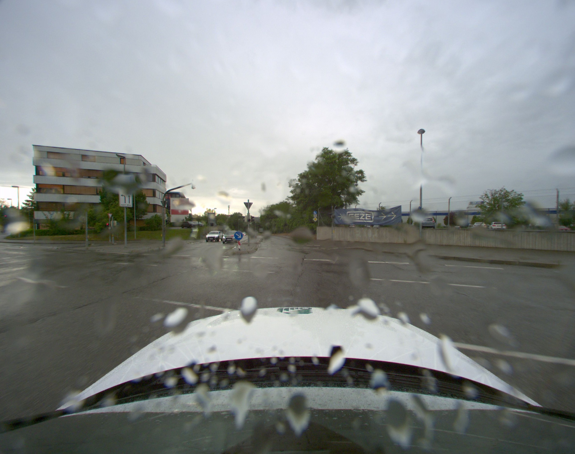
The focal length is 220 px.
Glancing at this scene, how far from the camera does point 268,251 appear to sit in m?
14.3

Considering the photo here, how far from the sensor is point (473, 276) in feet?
21.0

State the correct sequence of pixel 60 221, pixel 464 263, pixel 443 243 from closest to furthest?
1. pixel 464 263
2. pixel 443 243
3. pixel 60 221

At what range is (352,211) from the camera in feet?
67.0

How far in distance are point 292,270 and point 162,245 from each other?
19675 millimetres

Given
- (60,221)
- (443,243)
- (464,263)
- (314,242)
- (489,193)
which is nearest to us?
(464,263)

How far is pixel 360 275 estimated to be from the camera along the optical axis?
6.66m

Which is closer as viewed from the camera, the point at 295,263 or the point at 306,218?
the point at 295,263

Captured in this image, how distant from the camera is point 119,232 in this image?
35129 millimetres

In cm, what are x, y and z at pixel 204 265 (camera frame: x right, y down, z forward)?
(-381, 172, 943)

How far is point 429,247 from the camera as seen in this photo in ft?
42.9

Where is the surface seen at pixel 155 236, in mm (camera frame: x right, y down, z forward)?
(-23538, 1844, 37336)

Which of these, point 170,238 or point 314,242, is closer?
point 314,242

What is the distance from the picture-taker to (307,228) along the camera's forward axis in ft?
102

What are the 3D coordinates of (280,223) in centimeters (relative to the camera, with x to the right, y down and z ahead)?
(-322, -73, 6547)

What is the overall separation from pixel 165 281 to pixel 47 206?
52931 mm

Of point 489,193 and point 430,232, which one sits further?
point 489,193

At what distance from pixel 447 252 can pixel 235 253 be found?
1182cm

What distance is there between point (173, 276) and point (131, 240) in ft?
111

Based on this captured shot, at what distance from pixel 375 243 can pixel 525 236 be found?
8.01 m

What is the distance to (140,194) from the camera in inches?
1511

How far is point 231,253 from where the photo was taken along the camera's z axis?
43.9ft

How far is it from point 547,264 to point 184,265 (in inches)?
569
